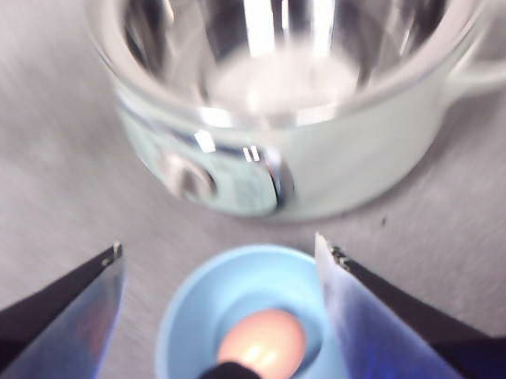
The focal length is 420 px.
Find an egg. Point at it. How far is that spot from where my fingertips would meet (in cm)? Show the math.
Where the fingertips would meet: pixel (223, 254), depth ~ 13.4 cm
Egg: pixel (266, 342), depth ~ 24.9 cm
Ahead = object depth - fingertip depth = 24.9 - 13.4 = 11.5 cm
Right of the fingertips ~ 2.6 cm
Down from the fingertips ~ 7.4 cm
Straight-line distance = sqrt(ahead**2 + right**2 + down**2) = sqrt(11.5**2 + 2.6**2 + 7.4**2) = 13.9 cm
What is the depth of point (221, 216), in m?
0.34
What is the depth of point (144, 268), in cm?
32.5
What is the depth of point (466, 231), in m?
0.30
